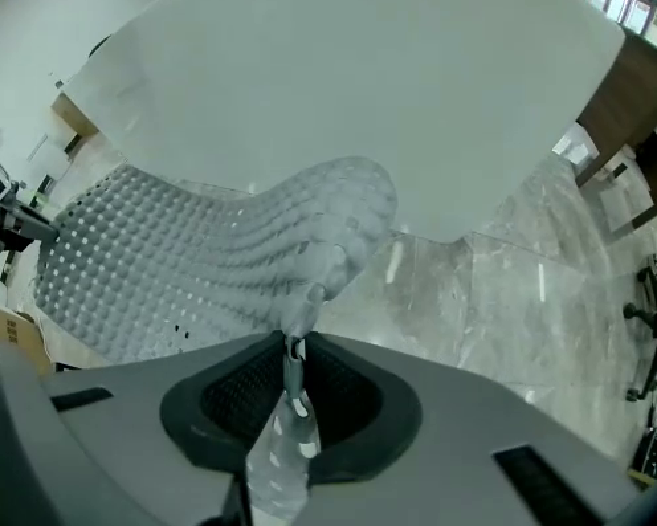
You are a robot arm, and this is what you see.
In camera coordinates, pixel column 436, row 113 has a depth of 23.0 centimetres.
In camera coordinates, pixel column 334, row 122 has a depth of 30.0 centimetres.
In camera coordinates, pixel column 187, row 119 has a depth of 35.5 centimetres.
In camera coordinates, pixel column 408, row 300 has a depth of 50.5 centimetres.
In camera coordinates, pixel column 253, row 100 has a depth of 28.5 centimetres.
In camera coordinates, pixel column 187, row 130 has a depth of 39.1 centimetres.
